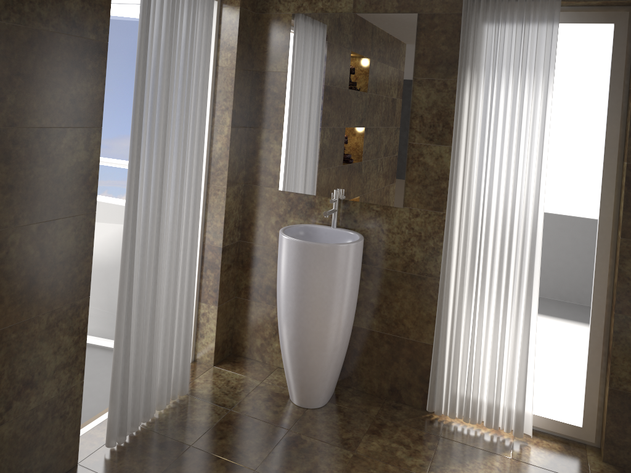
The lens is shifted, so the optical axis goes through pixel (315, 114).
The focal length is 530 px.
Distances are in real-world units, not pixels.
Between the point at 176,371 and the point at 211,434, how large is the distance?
373mm

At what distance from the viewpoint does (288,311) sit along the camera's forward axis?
8.98ft

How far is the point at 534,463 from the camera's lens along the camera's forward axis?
2.48 m

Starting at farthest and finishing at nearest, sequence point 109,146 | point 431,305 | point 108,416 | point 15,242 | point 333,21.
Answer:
point 109,146
point 333,21
point 431,305
point 108,416
point 15,242

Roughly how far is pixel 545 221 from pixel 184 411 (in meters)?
3.69

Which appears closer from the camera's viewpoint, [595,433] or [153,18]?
[153,18]

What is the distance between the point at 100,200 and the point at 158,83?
50.7 inches

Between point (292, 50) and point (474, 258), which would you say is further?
point (292, 50)

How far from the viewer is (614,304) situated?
2561 millimetres

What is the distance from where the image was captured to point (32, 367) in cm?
201

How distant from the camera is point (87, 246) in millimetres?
2209

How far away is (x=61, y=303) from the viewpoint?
211cm

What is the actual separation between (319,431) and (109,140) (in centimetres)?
205

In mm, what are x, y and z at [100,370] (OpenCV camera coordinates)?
(-1244, 1482, 3077)

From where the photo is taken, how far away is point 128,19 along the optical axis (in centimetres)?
332

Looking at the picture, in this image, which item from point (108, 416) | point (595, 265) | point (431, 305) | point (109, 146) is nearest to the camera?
point (108, 416)

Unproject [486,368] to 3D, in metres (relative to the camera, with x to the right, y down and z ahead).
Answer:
(0.88, 1.31, 2.74)

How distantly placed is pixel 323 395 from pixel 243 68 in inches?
73.6

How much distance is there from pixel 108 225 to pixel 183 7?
1.57 meters

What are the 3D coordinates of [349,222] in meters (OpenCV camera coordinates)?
(0.19, 0.62, 3.06)

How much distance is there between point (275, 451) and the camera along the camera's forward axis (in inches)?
95.7

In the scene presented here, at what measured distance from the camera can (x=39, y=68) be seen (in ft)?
6.37

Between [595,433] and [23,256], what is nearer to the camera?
[23,256]
